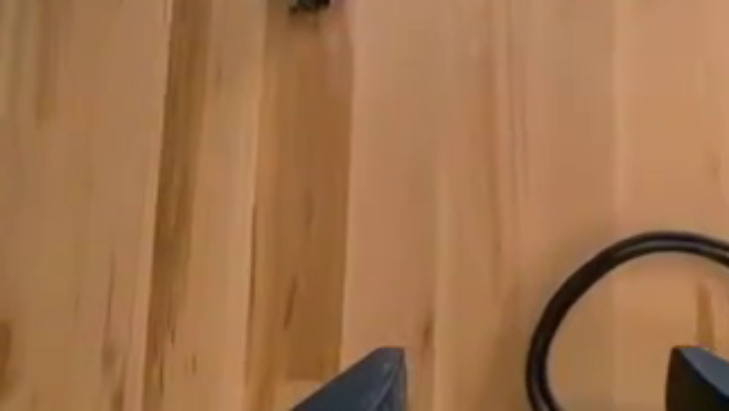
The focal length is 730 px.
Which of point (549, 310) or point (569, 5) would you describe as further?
point (569, 5)

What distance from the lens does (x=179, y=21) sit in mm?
380

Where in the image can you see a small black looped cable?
(696,242)

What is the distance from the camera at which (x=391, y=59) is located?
0.378 meters

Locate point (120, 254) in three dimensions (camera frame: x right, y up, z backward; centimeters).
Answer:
(-11.1, -2.3, -36.0)

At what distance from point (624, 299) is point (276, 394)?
7.00 inches

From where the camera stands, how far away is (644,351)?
0.352 metres

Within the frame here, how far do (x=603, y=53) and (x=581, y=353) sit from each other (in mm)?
159

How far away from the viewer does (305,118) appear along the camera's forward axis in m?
0.372

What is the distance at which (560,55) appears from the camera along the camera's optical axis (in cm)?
37.9

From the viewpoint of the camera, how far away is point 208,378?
35.0cm

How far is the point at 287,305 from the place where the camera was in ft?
1.167

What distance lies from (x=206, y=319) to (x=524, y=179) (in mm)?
169

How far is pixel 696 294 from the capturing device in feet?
1.172

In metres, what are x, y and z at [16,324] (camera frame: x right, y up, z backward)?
(-0.155, -0.054, -0.354)

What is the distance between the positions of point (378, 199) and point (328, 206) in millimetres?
24
